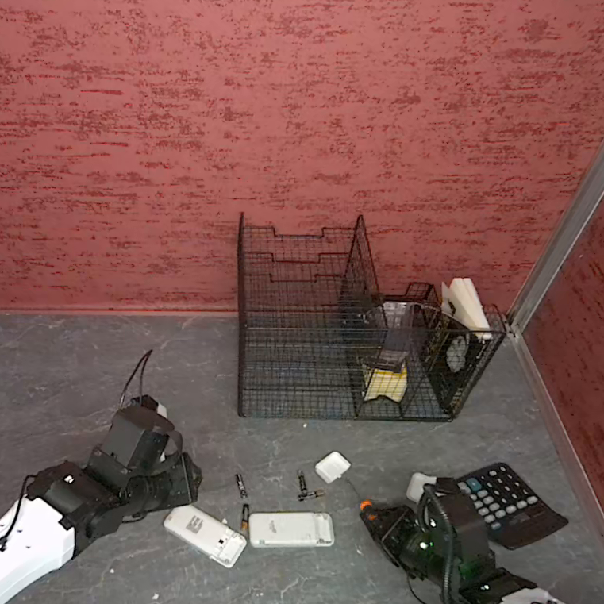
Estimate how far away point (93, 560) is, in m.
0.893
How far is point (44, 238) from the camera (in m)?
1.120
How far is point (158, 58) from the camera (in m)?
0.860
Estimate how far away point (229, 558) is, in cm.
89.2
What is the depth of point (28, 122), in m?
0.945
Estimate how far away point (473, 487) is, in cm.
96.5
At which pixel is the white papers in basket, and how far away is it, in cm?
(459, 298), 99.8 cm
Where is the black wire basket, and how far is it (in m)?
(318, 338), 1.205 m
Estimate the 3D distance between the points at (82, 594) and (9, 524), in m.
0.394
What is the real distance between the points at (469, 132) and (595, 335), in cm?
43.0
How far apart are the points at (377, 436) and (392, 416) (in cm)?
5.3
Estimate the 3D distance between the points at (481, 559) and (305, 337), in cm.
61.4
